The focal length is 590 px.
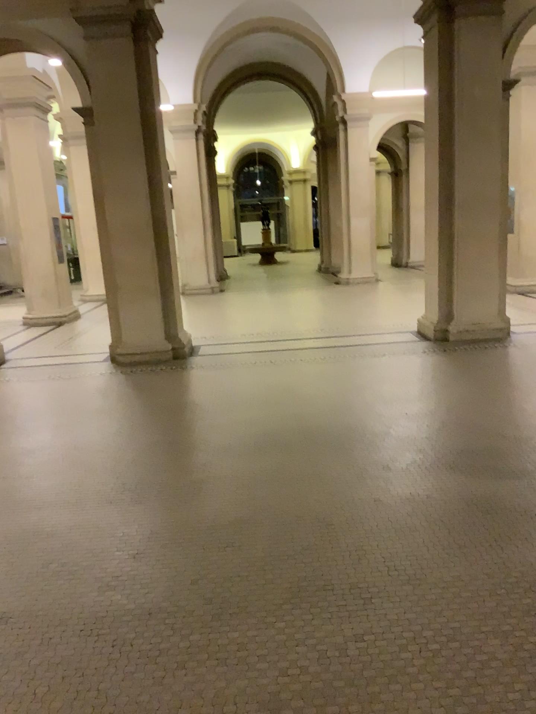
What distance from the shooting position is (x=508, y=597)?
257 centimetres

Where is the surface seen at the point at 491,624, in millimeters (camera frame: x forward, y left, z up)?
(2404, -909, -1117)

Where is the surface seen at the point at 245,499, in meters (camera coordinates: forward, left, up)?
(3.63, 0.13, -0.92)

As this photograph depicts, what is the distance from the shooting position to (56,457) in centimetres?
445

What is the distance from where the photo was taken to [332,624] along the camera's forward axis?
2.46m

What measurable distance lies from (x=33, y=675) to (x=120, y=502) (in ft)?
4.75

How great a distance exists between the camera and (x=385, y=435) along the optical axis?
4523 millimetres

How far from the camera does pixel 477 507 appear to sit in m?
3.34

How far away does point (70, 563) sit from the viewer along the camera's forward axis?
9.99 feet

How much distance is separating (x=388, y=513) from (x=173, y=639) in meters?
1.43

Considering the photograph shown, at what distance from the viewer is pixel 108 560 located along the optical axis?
305 cm

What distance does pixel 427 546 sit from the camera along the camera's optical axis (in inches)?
118

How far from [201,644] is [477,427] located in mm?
2931

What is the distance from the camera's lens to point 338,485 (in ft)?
12.3

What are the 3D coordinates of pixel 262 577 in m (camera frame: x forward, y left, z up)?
(2.82, 0.02, -1.08)

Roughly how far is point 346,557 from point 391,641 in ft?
2.01

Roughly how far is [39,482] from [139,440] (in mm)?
863
